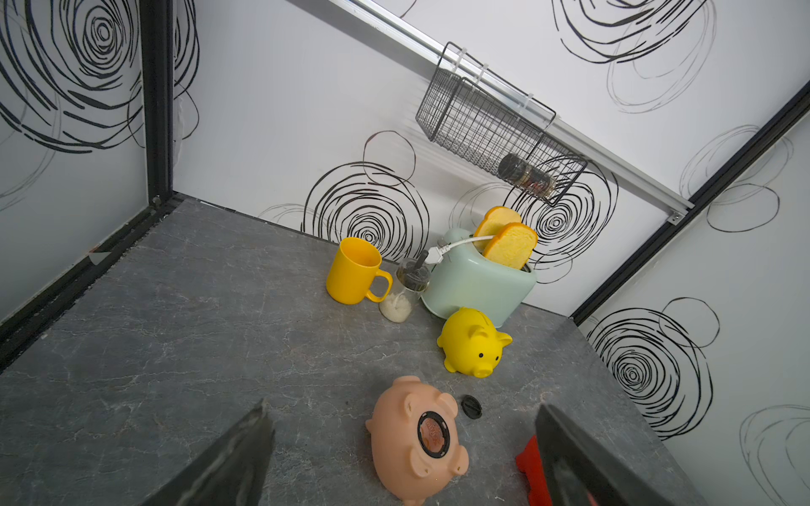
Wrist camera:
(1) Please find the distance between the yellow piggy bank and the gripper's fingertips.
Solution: From the end effector fingertips to the yellow piggy bank it is 41.8 cm.
